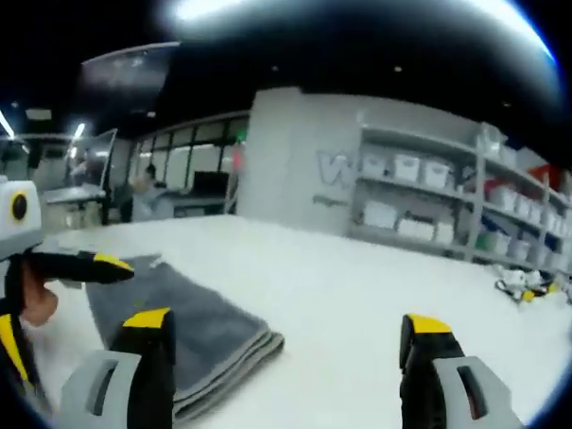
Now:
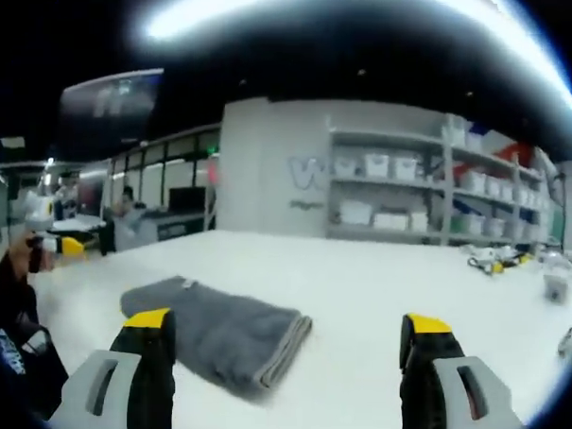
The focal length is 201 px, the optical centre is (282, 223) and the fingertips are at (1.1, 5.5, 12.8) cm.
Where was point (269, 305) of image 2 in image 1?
[233, 307]
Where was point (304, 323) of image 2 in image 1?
[272, 342]
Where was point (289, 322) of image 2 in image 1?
[248, 336]
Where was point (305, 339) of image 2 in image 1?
[274, 357]
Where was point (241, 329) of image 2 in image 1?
[194, 326]
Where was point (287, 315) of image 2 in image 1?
[250, 324]
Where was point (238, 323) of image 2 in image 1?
[193, 319]
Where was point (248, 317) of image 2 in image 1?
[204, 314]
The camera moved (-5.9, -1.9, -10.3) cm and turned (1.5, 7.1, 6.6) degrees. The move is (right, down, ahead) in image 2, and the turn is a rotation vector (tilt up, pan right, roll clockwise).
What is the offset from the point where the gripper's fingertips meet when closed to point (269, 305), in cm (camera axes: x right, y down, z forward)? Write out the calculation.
Match in image 1: (233, 307)
Lens distortion: small
With the camera's turn undone = (233, 307) rotated by (-1.5, -7.1, -6.6) degrees = (216, 323)
Parallax in x = 216 - 269 = -53 px
Pixels from centre = 216 - 282 = -66 px
Depth = (focal length * move right - pixels from centre * move ahead) / parallax = (201 * (-5.9) - (-66) * (-10.3)) / (-53) = (-1185.9 - 679.8) / (-53) = -1865.7 / (-53) = 35.2 cm
Right of the camera ~ -2.4 cm
Down from the camera ~ 15.3 cm
Offset = (right, down, depth) - fingertips = (-2.4, 15.3, 35.2) - (1.1, 5.5, 12.8) = (-3.5, 9.8, 22.4) cm
Between the fingers? no
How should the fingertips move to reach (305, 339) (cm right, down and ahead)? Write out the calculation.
Match in image 1: (274, 357)
Lens distortion: too large to triangulate
Estimated depth ~ 28.8 cm
Right of the camera ~ 3.8 cm
Down from the camera ~ 19.0 cm
Offset = (right, down, depth) - fingertips = (3.8, 19.0, 28.8) - (1.1, 5.5, 12.8) = (2.7, 13.5, 16.0) cm
Between the fingers? no
